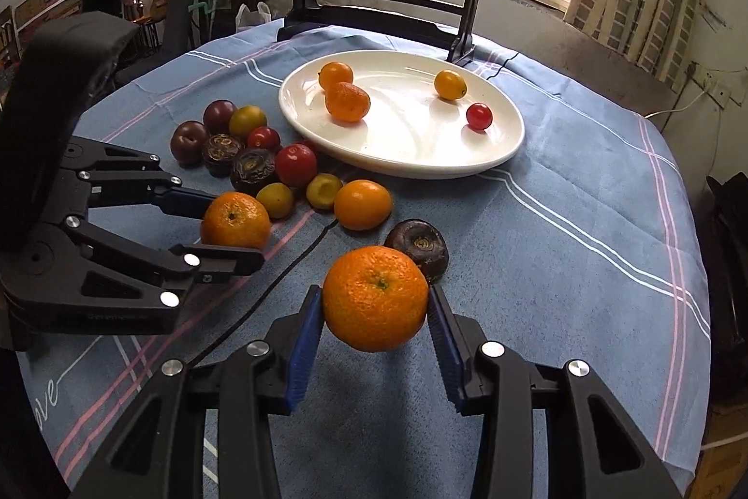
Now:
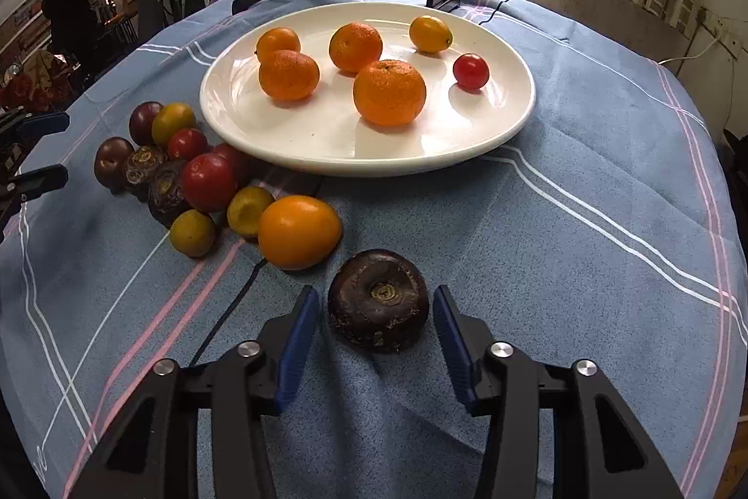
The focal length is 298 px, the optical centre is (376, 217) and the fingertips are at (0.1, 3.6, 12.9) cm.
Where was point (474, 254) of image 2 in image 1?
[477, 232]
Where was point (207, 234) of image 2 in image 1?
[289, 201]
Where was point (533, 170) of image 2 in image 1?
[519, 188]
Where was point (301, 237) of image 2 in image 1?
[367, 207]
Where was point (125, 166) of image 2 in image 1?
[207, 145]
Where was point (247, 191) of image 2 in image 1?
[323, 175]
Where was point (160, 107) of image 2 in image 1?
[233, 106]
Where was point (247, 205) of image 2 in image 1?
[326, 184]
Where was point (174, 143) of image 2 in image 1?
[255, 135]
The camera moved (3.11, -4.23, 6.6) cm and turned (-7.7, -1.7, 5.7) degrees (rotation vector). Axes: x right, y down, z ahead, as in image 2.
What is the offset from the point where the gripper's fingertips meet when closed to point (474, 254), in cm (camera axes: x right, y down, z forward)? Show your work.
In image 1: (477, 232)
Lens distortion: small
Corrected for the turn = (477, 232) rotated by (7.7, 1.7, -5.7) degrees = (486, 181)
Shift in y = 181 - 254 = -73 px
Pixels from centre = 181 - 217 = -36 px
Depth = (focal length * move down - pixels from centre * move ahead) / shift = (298 * (-4.23) - (-36) * 6.6) / (-73) = (-1260.54 - (-237.6)) / (-73) = -1022.94 / (-73) = 14.0 cm
Right of the camera: about 4.8 cm
Down from the camera: about 1.8 cm
From the fingertips = (right, down, depth) - fingertips = (4.8, 1.8, 14.0) - (0.1, 3.6, 12.9) = (4.7, -1.8, 1.1) cm
Between the fingers? maybe
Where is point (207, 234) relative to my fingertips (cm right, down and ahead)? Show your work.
In image 1: (289, 201)
Lens distortion: too large to triangulate
Depth: about 13.8 cm
Right of the camera: about -8.9 cm
Down from the camera: about 0.9 cm
From the fingertips = (right, down, depth) - fingertips = (-8.9, 0.9, 13.8) - (0.1, 3.6, 12.9) = (-9.0, -2.7, 0.9) cm
Between the fingers? no
